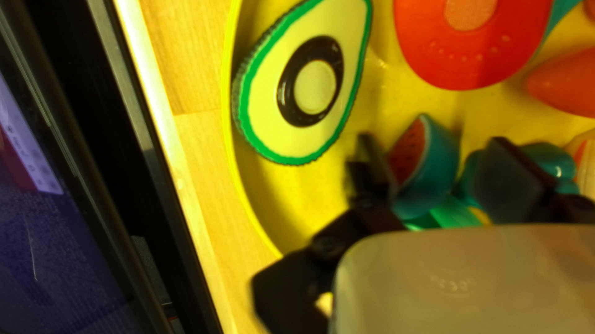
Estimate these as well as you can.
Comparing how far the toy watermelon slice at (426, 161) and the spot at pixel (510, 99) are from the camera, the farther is the spot at pixel (510, 99).
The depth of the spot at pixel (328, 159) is 6 inches.
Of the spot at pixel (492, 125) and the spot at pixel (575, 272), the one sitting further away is the spot at pixel (492, 125).
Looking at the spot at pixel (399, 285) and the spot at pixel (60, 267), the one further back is the spot at pixel (60, 267).
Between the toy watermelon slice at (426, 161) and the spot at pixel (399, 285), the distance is 3 inches.
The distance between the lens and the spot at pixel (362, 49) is 5 inches.
